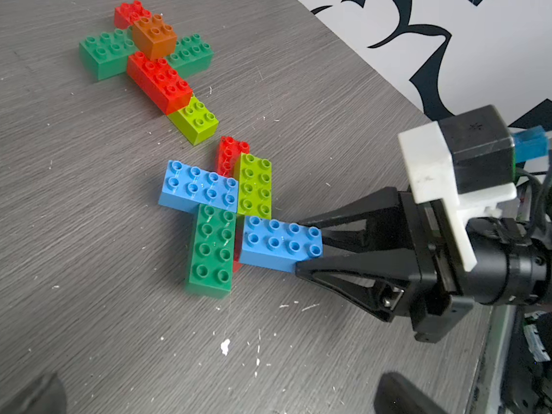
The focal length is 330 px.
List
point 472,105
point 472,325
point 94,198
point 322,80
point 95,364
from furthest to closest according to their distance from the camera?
point 472,105
point 322,80
point 472,325
point 94,198
point 95,364

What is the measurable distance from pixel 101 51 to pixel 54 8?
0.450 feet

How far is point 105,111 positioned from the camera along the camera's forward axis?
30.5 centimetres

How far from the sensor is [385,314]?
0.265m

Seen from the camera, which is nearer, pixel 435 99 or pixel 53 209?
pixel 53 209

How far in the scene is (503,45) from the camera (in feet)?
1.951

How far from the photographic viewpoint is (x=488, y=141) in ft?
0.584

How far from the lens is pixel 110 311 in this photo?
21.9cm

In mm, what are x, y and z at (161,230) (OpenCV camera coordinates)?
(-101, 19, 271)

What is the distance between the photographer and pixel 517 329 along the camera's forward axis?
414 mm

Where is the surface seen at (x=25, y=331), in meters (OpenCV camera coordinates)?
(-0.165, 0.077, 0.186)

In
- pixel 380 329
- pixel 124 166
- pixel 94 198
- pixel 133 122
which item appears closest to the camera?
pixel 94 198

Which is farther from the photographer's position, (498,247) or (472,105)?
(472,105)

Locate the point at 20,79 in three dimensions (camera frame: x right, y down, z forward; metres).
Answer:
(-0.248, -0.117, 0.275)

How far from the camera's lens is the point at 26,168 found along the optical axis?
237 millimetres

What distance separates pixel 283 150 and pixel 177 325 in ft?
0.776

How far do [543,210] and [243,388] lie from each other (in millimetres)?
227

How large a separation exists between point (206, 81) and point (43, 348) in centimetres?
32.5

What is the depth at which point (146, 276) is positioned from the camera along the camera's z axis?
245 mm

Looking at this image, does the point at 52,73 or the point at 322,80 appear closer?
the point at 52,73

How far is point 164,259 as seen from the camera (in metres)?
0.259

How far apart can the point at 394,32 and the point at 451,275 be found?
55.7 centimetres

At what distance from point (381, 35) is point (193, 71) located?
0.449m
